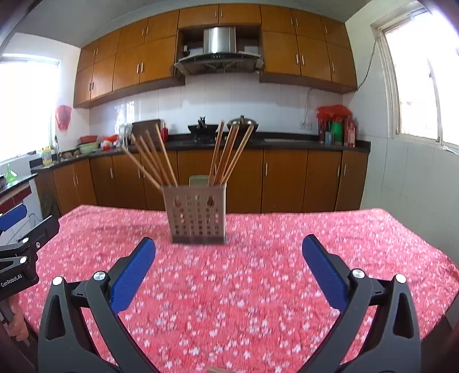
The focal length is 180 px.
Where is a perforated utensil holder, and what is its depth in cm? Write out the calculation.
Location: (195, 209)
Edges: (167, 215), (225, 214)
Size in pixels = √((225 - 167)² + (215 - 214)²) = 58 px
Actual size ≈ 12.4 cm
Depth = focal length · actual size / size in pixels = 180 · 12.4 / 58 = 38.5 cm
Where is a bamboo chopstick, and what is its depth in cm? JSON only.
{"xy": [243, 144], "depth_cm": 31.0}
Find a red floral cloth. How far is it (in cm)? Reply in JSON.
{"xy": [244, 305], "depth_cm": 22.6}
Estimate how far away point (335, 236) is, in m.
0.389
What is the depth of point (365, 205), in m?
1.474
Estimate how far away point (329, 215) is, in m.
0.501
